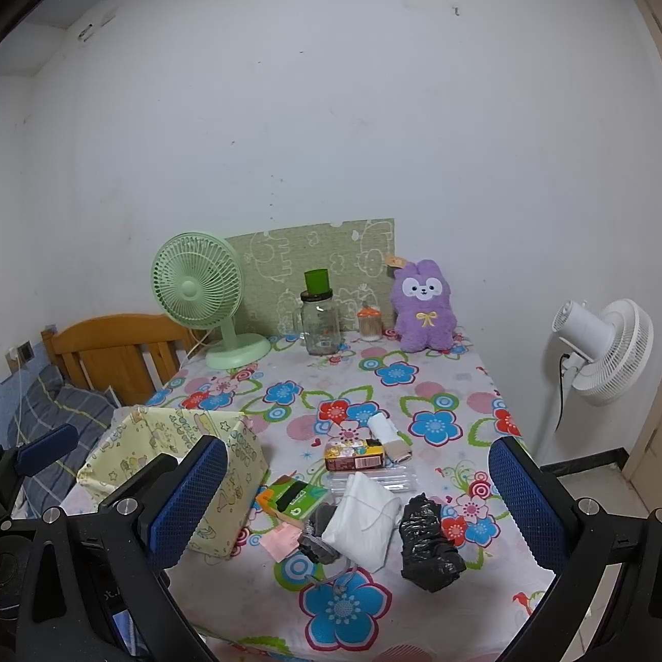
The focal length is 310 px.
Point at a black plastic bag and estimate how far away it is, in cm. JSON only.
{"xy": [432, 561], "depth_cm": 22.2}
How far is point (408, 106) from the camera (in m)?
0.58
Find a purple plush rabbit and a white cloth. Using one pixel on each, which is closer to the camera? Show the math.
Purple plush rabbit: at (421, 293), depth ~ 67.3 cm
White cloth: at (367, 513), depth ~ 26.9 cm
Comparison: 26.9 < 67.3
Answer: white cloth
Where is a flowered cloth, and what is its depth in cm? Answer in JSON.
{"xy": [302, 401], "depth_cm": 53.7}
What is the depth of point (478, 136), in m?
0.59
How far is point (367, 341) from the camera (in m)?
0.75
